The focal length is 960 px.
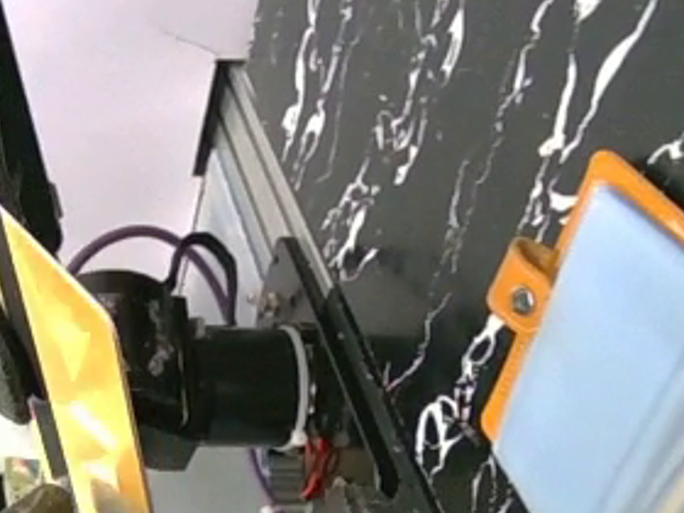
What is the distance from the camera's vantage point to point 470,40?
1.255ft

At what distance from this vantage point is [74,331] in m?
0.127

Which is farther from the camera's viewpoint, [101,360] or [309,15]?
[309,15]

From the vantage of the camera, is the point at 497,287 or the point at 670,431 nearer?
the point at 670,431

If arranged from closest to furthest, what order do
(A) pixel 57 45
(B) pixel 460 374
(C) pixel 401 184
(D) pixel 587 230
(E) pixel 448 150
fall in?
(D) pixel 587 230 → (B) pixel 460 374 → (E) pixel 448 150 → (C) pixel 401 184 → (A) pixel 57 45

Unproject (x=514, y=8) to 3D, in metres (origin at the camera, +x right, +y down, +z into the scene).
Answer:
(0.059, -0.085, 0.355)

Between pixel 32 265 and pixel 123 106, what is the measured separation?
1.981 ft

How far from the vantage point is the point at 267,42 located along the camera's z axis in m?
0.632

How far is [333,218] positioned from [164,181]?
29.7 centimetres

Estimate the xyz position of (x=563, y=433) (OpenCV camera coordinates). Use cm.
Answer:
(6.3, 5.1, 27.9)

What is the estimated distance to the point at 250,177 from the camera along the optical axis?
649mm

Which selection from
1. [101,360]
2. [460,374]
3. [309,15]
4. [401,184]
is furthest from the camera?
[309,15]

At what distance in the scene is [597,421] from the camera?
10.50 inches

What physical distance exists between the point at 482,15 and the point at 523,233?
9.0 cm

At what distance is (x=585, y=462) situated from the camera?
10.60 inches

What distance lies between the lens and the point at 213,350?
45.9cm

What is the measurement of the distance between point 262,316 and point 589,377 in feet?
1.087

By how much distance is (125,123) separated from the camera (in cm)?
72.2

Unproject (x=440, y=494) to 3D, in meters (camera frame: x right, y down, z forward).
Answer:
(0.038, 0.092, 0.366)

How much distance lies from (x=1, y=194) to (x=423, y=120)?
26.7 cm

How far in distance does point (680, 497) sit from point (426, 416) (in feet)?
0.512

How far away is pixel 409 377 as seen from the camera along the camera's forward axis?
0.403 m

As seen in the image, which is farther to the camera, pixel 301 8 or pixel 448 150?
pixel 301 8
